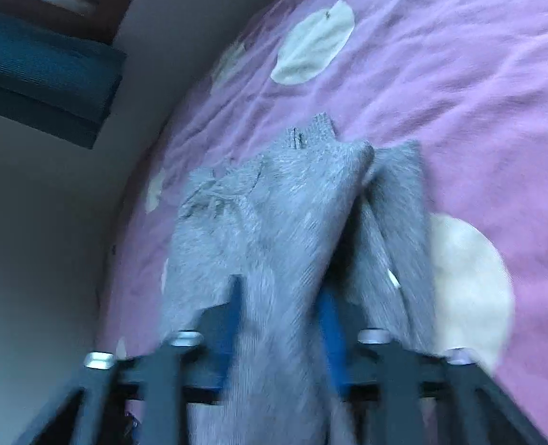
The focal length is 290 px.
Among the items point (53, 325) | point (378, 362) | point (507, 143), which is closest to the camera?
point (378, 362)

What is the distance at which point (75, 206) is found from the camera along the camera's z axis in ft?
3.458

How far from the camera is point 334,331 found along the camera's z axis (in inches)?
3.38

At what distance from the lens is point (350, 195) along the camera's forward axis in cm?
13.1

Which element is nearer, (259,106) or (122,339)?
(259,106)

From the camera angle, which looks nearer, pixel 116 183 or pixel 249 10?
pixel 249 10

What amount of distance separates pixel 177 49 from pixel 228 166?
421mm

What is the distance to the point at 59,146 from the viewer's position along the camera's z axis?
0.782 meters

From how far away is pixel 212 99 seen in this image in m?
0.409

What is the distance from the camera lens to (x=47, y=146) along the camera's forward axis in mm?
778

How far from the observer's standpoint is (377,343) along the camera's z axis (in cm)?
7.5

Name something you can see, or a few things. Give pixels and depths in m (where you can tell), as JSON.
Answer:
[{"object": "dark blue curtain", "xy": [6, 66]}, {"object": "sheet", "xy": [515, 80], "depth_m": 0.093}, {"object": "pale wall", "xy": [15, 248]}]

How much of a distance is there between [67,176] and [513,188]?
1.230 metres

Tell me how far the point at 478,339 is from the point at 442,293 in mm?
26

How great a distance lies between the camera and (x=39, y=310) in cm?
82.0

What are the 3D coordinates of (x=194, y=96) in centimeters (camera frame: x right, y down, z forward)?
(-15.2, -23.8, 51.0)

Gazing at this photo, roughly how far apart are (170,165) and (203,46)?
0.898 ft

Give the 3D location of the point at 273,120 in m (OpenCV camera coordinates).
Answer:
(0.000, -0.093, 0.259)
